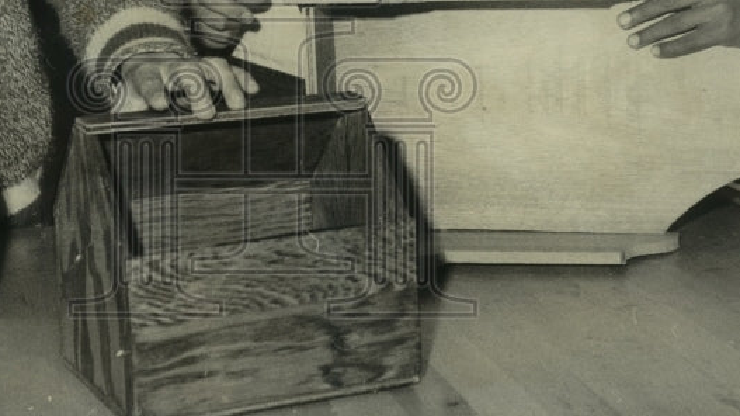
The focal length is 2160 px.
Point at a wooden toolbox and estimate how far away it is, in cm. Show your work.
Pixel: (235, 260)
Edges: (61, 266), (414, 255)
Span in the image = √((414 - 61)² + (266 - 255)²) = 353 px
Actual span ≈ 27.3 cm
Distance = focal length · actual span / span in the image = 2160 · 27.3 / 353 = 167.0 cm
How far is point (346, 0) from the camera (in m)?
1.880
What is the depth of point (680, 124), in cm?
186.7
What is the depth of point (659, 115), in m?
1.864
